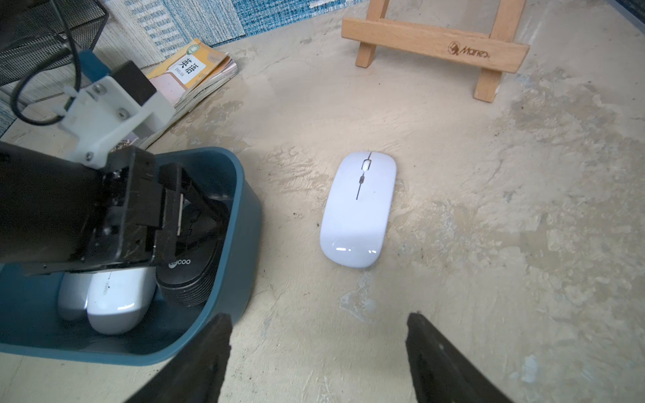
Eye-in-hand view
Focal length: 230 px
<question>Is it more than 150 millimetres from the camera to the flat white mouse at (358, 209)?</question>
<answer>Yes</answer>
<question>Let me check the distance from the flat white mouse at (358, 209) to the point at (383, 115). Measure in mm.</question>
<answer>133 millimetres</answer>
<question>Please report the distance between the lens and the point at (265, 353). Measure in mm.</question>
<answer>189 millimetres</answer>
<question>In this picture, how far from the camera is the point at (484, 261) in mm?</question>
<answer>180 millimetres</answer>
